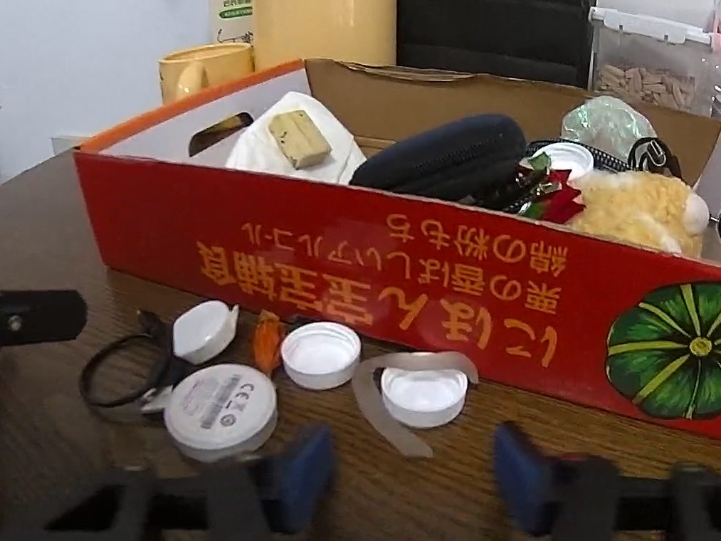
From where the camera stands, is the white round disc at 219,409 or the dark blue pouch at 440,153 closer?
the white round disc
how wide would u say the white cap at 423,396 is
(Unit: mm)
~28 millimetres
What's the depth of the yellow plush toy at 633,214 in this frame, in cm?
~19.2 centimetres
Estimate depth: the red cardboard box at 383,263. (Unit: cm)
~18.1 centimetres
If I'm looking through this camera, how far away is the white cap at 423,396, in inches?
~7.0 inches
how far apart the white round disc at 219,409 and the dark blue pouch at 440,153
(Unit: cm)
~11.7 centimetres
